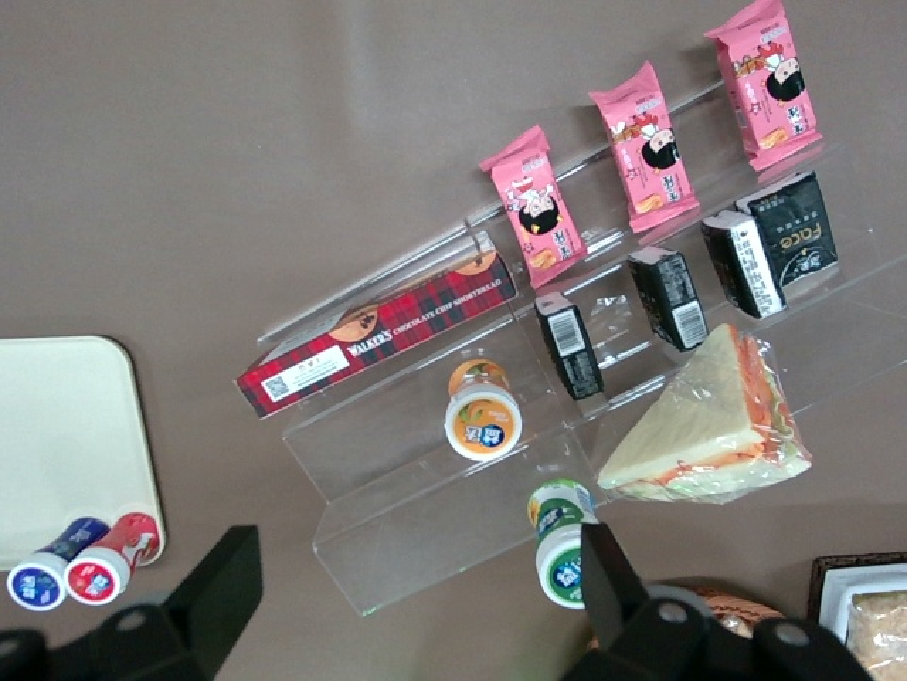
<question>How far away along the pointing direction is the orange-capped small bottle at <482, 414> from the gripper fingertips?</question>
<answer>0.233 m</answer>
<question>Are the gripper fingertips closer than 0.5 m to the green-capped small bottle at <563, 561>? (Y/N)</question>
<answer>Y</answer>
<question>Along the gripper's pointing direction, how far is the fingertip plane from the sandwich at <707, 427>?</question>
<answer>0.176 m</answer>
<question>Is the target, the orange-capped small bottle at <482, 414>, left or right of where the fingers are?</question>
<answer>right</answer>
<question>From the jaws, how far left or right is the sandwich at <707, 427>?</question>
<answer>right by 0.160 m</answer>
